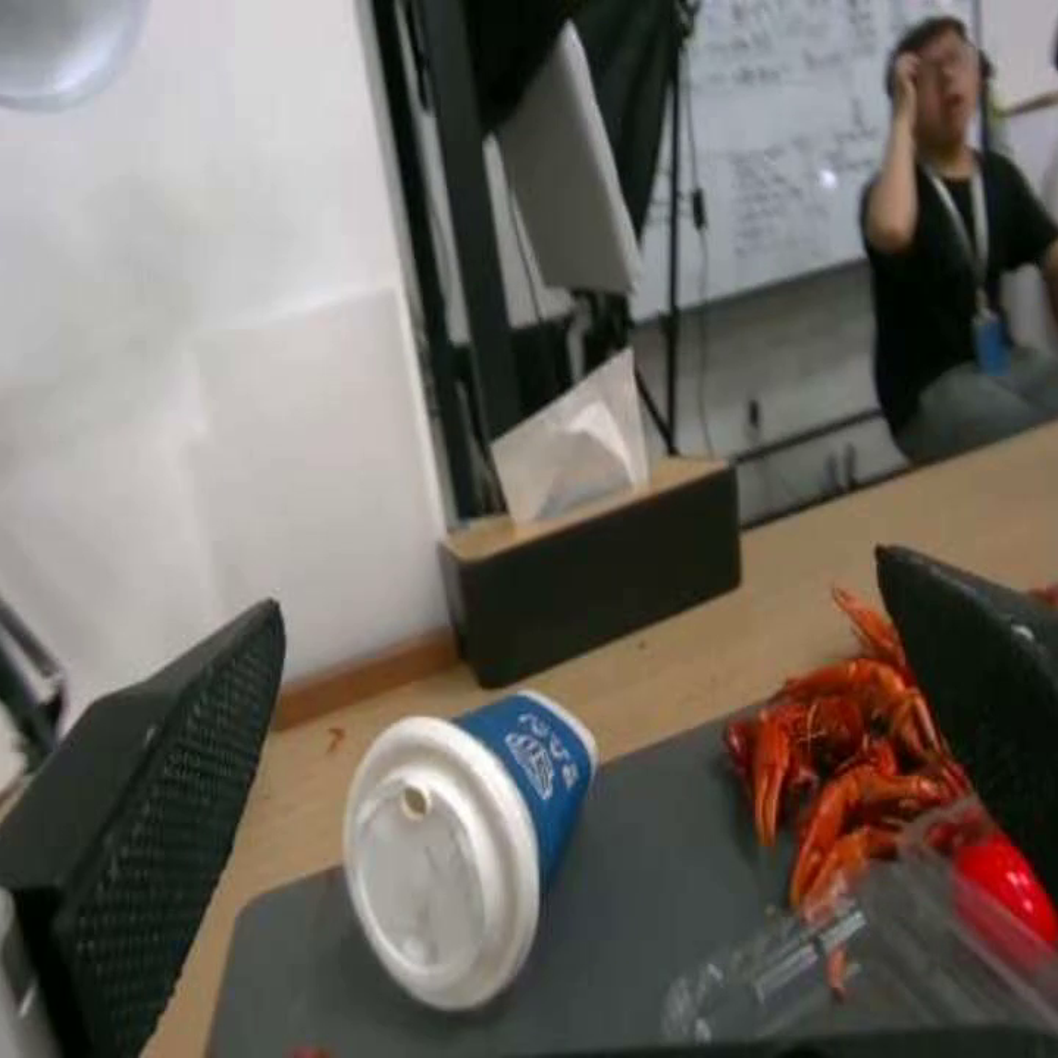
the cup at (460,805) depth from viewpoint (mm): 267
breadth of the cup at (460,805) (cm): 8.8
